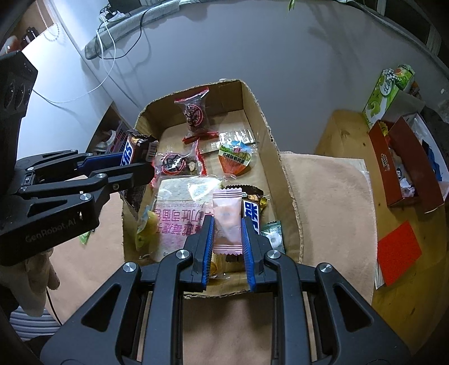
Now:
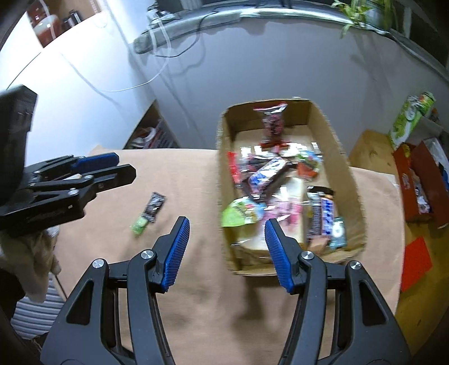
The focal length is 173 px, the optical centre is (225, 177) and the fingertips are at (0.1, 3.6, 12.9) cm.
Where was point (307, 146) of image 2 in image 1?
[239, 135]
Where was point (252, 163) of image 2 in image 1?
[166, 164]
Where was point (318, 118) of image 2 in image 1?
[248, 99]
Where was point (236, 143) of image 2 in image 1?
[162, 141]
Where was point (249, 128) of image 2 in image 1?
[176, 122]
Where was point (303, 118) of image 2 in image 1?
[237, 102]
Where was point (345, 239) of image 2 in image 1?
[284, 250]
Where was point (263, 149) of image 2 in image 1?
[185, 145]
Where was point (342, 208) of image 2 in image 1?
[279, 211]
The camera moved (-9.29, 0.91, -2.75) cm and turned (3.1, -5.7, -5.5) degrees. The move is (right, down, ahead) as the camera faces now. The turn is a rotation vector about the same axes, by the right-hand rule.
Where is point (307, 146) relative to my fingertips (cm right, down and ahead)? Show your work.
Same point in image 1: (239, 135)
Lens distortion: too large to triangulate
Depth by eye ≈ 27.6 cm
Right of the camera ≈ 14.3 cm
Down from the camera ≈ -5.4 cm
Offset = (right, down, depth) - fingertips = (14.3, -5.4, 27.6) - (0.1, 3.6, 12.9) = (14.2, -9.0, 14.7) cm
Would closing now pinch that exact spot? no
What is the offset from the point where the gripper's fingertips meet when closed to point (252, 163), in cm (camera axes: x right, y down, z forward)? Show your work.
Same point in image 1: (166, 164)
Lens distortion: small
Corrected for the turn = (166, 164) rotated by (-3.1, 5.7, 5.5) degrees = (186, 169)
Shift in x = 186 - 252 = -66 px
Pixels from centre = 186 - 225 = -39 px
Depth = (focal length · move right - pixels from centre · move ahead) / shift = (173 · (-9.29) - (-39) · (-2.75)) / (-66) = (-1607.17 - 107.25) / (-66) = -1714.42 / (-66) = 26.0 cm
Right of the camera = (x - centre x) · depth / focal length = (252 - 225) · 26.0 / 173 = 4.1 cm
Down from the camera = (y - centre y) · depth / focal length = (163 - 177) · 26.0 / 173 = -2.1 cm
Offset = (right, down, depth) - fingertips = (4.1, -2.1, 26.0) - (0.1, 3.6, 12.9) = (4.0, -5.7, 13.1) cm
Would closing now pinch that exact spot? no
